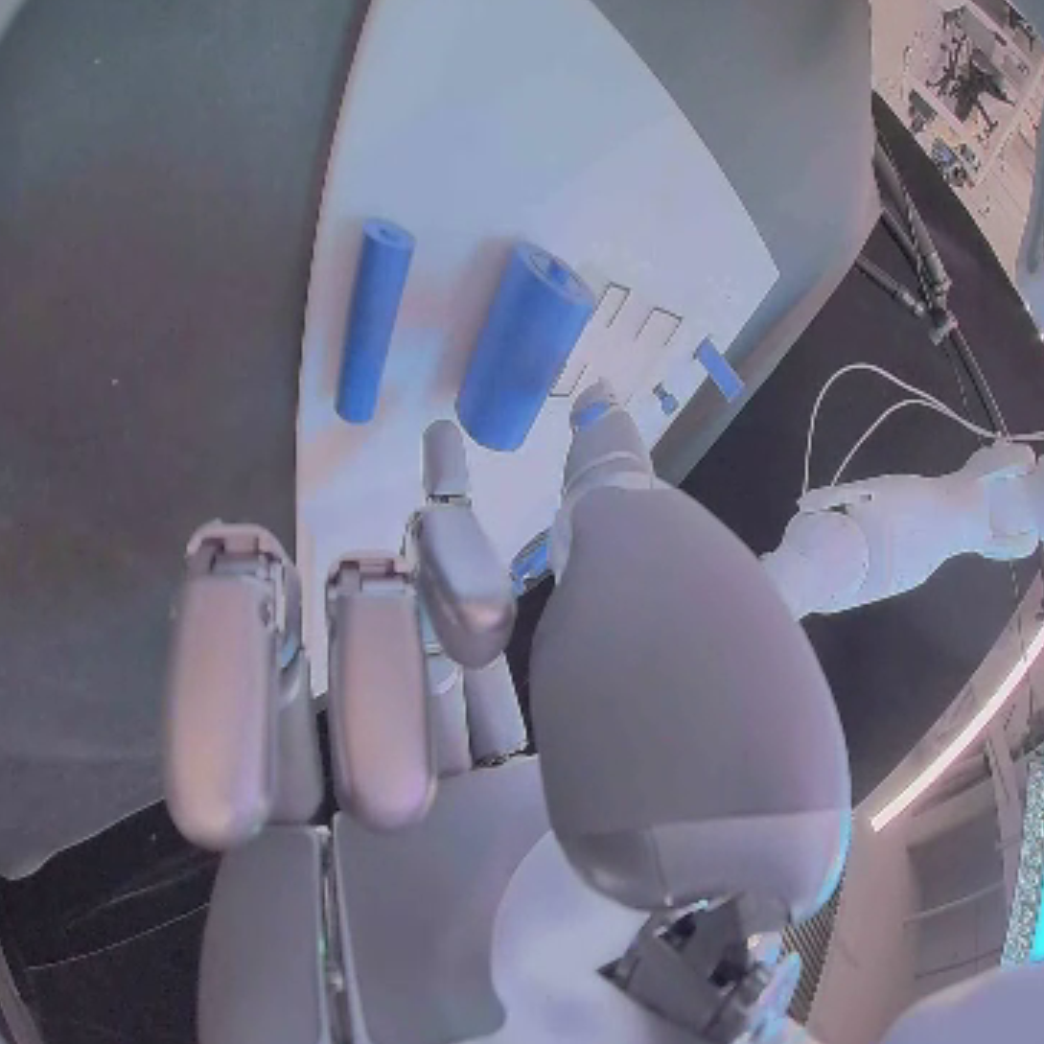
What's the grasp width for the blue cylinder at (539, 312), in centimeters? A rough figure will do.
3 cm
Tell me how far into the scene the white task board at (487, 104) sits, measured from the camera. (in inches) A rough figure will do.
3 in
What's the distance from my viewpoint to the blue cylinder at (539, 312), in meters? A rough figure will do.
0.12 m
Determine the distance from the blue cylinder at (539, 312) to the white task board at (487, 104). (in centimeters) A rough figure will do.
5 cm
